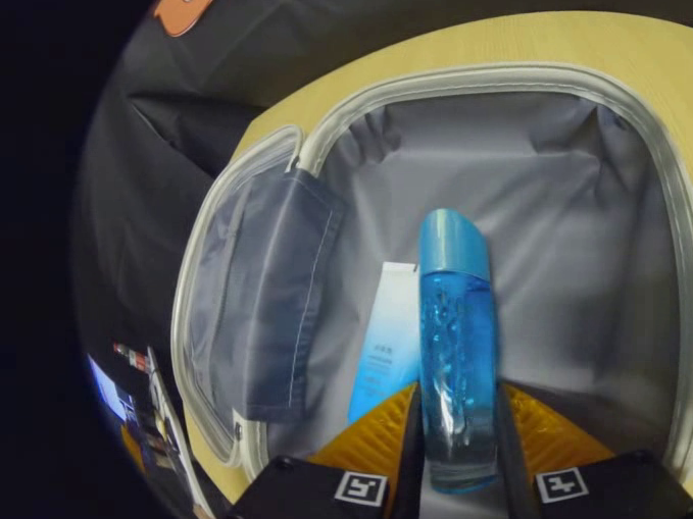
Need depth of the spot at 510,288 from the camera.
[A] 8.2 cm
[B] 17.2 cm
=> B
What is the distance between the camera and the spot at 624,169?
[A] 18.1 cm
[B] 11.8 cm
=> B
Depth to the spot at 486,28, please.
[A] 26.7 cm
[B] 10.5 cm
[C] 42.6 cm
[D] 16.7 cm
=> A
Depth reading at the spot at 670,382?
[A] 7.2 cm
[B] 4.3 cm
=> A
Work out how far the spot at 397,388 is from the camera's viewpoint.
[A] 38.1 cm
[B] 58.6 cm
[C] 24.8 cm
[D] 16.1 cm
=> D
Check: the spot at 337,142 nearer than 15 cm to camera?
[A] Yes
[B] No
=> B
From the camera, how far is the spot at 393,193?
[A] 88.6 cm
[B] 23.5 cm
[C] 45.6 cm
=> B
